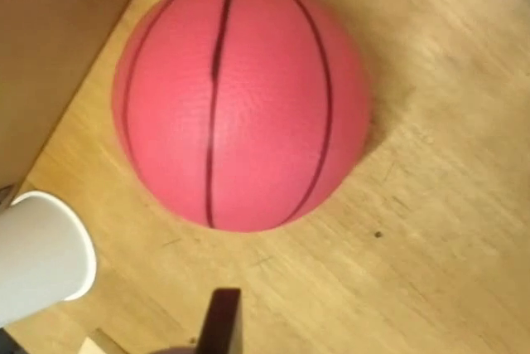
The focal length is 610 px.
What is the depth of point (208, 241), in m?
0.404
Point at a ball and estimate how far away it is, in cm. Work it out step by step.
Position in the image: (243, 106)
Edges: (149, 12), (331, 193)
Span in pixels = √((331 − 149)² + (193 − 12)²) = 257 px
Actual span ≈ 10.8 cm
Depth = focal length × actual span / span in pixels = 610 × 10.8 / 257 = 25.6 cm
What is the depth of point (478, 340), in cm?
34.6
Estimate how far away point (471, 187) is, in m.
0.318
